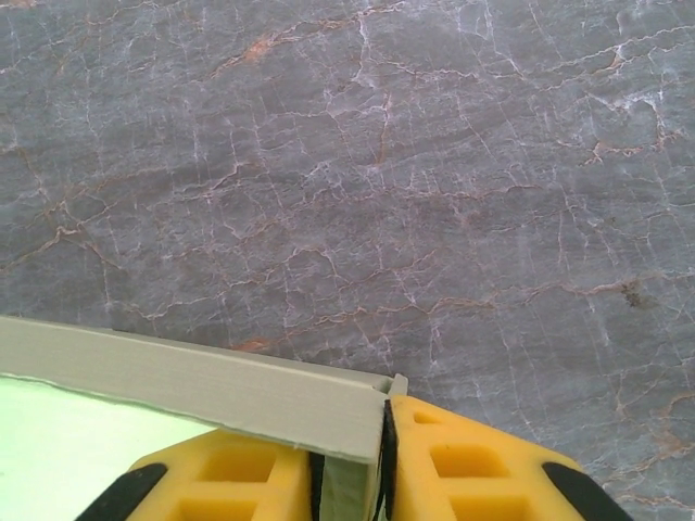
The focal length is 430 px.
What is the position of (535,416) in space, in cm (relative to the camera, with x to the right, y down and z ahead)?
(8.3, 7.2, 19.0)

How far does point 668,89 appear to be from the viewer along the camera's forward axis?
214 mm

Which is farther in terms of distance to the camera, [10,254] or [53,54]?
[53,54]

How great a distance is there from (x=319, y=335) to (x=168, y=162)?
129 mm

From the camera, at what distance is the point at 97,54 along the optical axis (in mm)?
257

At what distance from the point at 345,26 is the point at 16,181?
0.211 metres

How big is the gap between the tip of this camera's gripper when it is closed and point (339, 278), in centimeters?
12.2

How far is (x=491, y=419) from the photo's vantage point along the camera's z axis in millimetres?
192

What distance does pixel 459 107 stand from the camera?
0.224 meters

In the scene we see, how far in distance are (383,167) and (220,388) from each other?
16.2 cm

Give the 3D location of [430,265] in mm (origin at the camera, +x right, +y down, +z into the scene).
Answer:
(39, 4, 209)

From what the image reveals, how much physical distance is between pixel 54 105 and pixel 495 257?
0.269 meters

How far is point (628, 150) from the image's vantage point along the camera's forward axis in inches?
8.25

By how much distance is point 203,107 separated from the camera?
241 mm

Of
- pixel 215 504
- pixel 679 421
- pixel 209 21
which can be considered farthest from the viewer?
pixel 209 21

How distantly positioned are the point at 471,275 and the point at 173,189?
0.542 feet

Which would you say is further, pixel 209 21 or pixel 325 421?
pixel 209 21

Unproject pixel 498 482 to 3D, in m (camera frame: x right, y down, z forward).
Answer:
(0.020, 0.031, 0.058)

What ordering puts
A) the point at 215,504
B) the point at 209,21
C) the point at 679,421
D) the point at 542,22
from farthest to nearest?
the point at 209,21 → the point at 542,22 → the point at 679,421 → the point at 215,504

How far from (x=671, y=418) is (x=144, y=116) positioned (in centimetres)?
30.7

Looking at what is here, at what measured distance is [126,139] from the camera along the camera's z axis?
0.242 m

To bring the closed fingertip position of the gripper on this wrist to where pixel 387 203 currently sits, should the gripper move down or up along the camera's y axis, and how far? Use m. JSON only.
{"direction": "up", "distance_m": 0.063}

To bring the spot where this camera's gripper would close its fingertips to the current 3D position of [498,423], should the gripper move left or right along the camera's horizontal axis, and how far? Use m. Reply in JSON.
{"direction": "right", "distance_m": 0.066}

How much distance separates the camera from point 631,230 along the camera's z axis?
0.202m

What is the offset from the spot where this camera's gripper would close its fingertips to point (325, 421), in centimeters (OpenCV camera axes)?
(-0.5, -0.6, -1.8)

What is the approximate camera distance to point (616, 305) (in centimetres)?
19.6

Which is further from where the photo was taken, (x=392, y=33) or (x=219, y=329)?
(x=392, y=33)
